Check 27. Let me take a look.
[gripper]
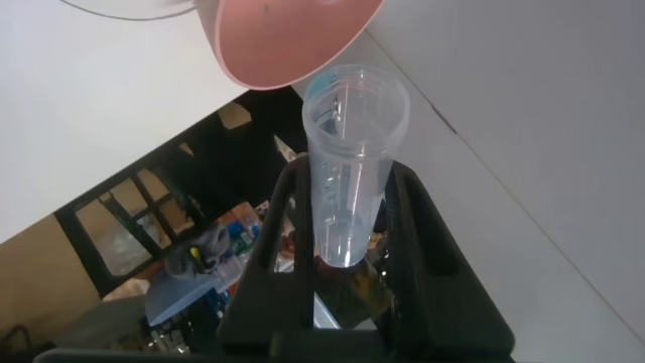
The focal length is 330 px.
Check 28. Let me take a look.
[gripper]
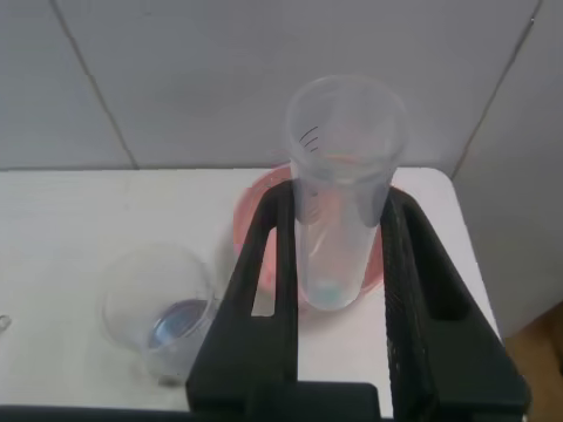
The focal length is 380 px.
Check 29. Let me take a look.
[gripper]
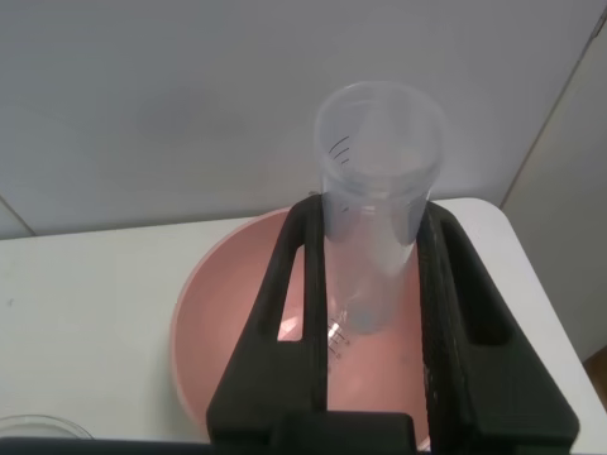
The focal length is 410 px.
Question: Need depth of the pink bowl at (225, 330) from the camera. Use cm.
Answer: 24 centimeters.

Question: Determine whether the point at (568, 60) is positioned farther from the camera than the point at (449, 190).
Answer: No.

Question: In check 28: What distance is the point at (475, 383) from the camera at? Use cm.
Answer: 6 centimeters.

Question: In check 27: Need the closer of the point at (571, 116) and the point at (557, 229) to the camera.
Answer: The point at (571, 116).

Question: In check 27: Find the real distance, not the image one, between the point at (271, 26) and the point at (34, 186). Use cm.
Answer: 25 centimeters.

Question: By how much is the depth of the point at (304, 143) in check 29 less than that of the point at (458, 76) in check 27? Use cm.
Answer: 4 centimeters.

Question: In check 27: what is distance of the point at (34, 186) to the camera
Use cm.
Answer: 29 centimeters.

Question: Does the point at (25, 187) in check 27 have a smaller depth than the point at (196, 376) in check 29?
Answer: No.

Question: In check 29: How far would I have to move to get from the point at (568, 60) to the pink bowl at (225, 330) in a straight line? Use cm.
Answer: 27 centimeters.

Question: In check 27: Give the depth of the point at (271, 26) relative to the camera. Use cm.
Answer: 27 centimeters.

